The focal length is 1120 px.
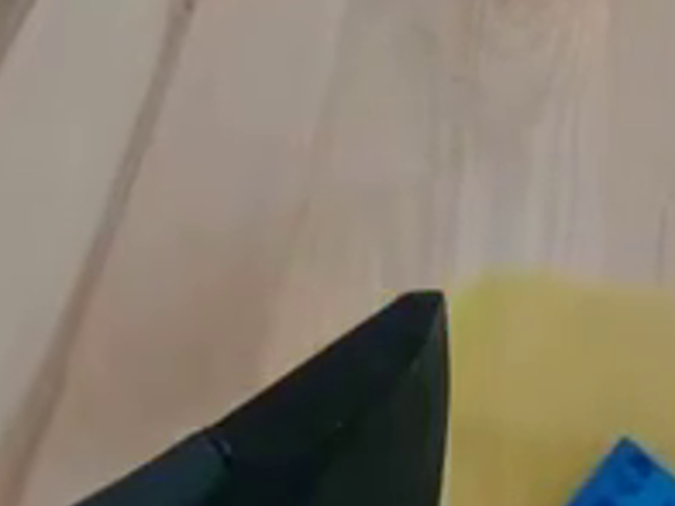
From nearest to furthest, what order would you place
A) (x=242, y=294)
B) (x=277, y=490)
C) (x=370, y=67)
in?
1. (x=277, y=490)
2. (x=242, y=294)
3. (x=370, y=67)

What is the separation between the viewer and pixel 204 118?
34.7 cm

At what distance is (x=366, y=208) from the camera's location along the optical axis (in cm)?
33.8

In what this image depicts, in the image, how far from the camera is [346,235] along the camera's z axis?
33.3cm

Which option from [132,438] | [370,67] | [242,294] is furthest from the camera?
[370,67]

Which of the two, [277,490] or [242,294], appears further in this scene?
[242,294]

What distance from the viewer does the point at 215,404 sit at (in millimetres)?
302

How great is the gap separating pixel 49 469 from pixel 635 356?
14.3cm

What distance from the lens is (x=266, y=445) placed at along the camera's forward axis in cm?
7.6

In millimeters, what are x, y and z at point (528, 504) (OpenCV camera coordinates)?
(51, 66, 295)

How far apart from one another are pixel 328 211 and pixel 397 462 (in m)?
0.25

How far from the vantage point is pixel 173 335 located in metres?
0.31

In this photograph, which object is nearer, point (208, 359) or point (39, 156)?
point (208, 359)

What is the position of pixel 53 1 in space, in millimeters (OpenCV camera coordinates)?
(-86, -79, 364)

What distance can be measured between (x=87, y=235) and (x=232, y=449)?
254mm

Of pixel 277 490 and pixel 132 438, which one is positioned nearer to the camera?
pixel 277 490

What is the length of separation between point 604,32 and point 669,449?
16.1 cm

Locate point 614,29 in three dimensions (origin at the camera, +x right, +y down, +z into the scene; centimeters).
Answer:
(10.1, -8.1, 39.2)

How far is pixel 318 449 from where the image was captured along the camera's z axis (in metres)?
0.07

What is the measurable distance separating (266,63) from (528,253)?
10.3cm

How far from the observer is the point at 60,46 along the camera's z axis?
0.35 metres

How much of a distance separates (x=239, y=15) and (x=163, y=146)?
57 millimetres

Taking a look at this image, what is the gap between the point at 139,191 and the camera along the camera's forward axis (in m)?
0.33
